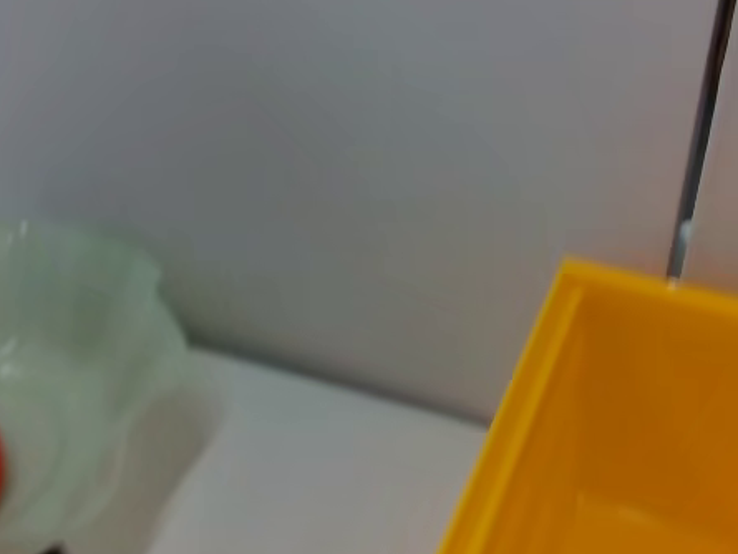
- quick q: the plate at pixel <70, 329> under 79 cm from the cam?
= yes
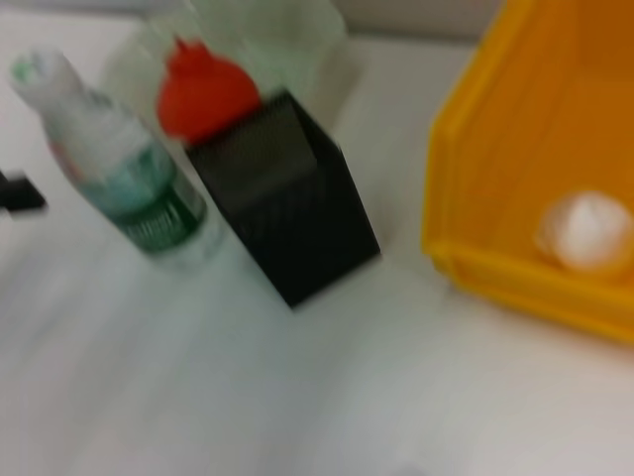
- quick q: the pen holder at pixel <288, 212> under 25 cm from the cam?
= no
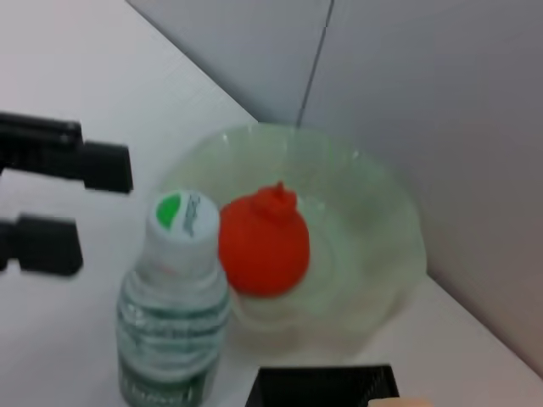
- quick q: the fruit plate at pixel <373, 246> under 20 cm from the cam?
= no
